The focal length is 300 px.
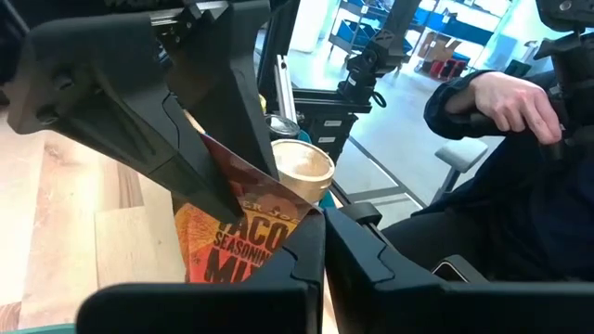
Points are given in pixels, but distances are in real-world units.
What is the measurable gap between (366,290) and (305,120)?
1.903 ft

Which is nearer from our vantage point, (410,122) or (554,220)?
(554,220)

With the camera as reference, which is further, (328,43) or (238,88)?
(328,43)

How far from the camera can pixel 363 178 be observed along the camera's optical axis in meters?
2.05

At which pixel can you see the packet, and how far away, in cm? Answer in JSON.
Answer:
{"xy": [243, 243], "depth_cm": 12.8}

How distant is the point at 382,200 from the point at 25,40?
1930 mm

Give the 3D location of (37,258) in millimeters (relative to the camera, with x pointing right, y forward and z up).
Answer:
(-207, 235, -70)

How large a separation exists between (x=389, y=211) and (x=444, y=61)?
4026mm

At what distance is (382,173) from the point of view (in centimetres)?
218.5

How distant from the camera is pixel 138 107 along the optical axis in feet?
0.30

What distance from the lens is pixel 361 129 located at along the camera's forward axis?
8.944ft

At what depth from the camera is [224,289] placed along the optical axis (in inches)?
1.37

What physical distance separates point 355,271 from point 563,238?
0.82 metres

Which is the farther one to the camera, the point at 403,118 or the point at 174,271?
the point at 403,118

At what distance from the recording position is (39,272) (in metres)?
0.23

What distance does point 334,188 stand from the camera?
0.42m

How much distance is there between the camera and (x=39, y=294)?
215mm

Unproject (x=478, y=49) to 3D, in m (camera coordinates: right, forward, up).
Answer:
(2.752, 4.559, 1.849)
